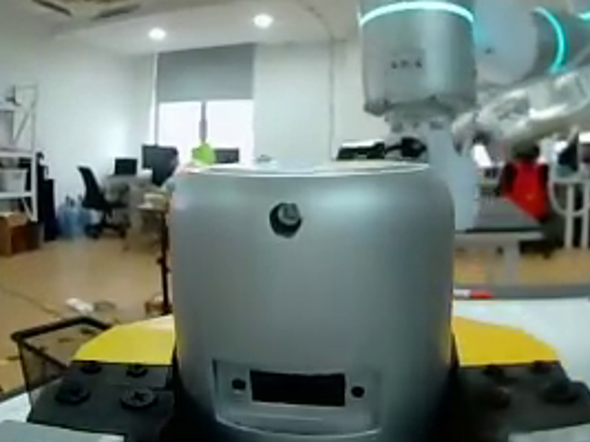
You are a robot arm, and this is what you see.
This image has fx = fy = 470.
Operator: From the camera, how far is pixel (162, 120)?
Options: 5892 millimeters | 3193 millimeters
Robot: 5892 millimeters
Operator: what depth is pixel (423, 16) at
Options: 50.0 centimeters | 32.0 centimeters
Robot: 32.0 centimeters
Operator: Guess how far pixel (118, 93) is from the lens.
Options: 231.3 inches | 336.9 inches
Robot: 231.3 inches
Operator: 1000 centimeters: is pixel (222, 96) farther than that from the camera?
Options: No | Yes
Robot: No
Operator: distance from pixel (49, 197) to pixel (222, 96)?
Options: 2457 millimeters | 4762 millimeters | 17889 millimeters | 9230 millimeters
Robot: 2457 millimeters
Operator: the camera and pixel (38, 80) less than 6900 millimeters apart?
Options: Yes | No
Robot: Yes
